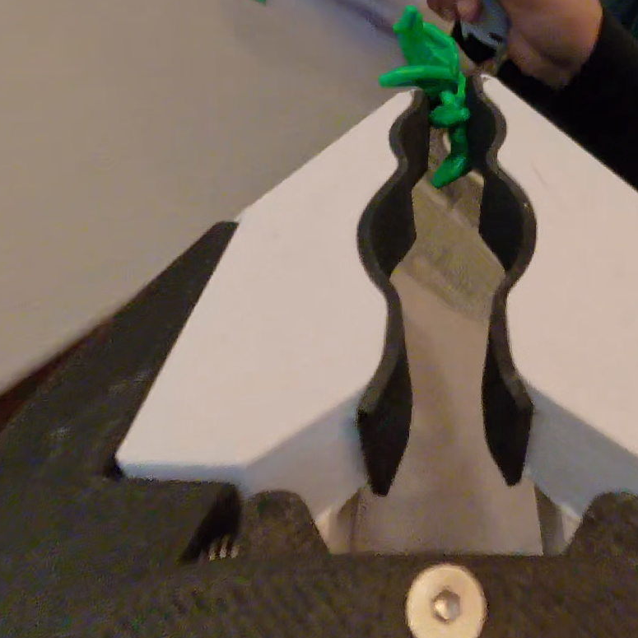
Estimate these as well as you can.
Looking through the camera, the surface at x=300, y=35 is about 11 in away.
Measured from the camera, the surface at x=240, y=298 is 3 in away.
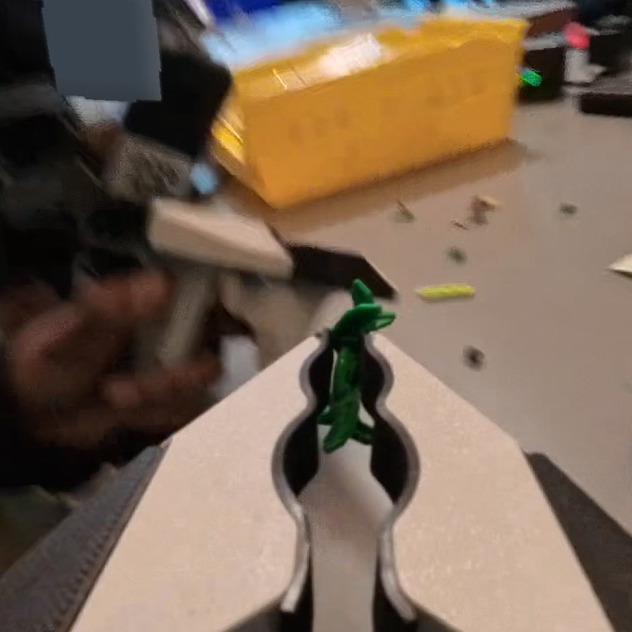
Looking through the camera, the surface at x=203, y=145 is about 13 in away.
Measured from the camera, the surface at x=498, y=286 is 14 in away.
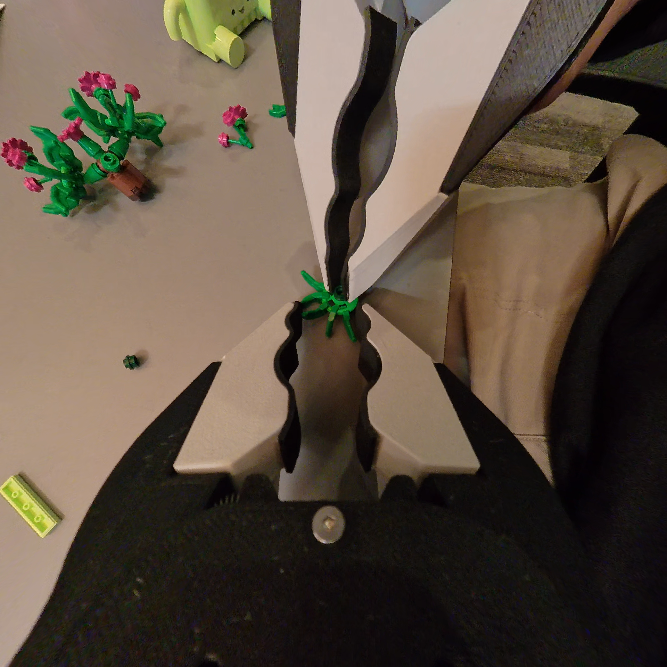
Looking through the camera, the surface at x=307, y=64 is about 4 in away.
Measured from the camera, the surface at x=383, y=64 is 3 in away.
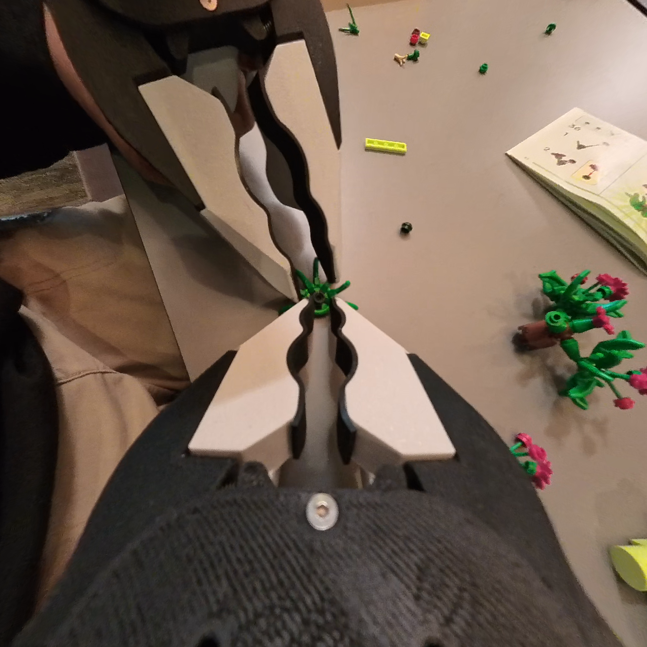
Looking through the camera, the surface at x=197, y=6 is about 3 in away.
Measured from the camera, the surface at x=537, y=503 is 2 in away.
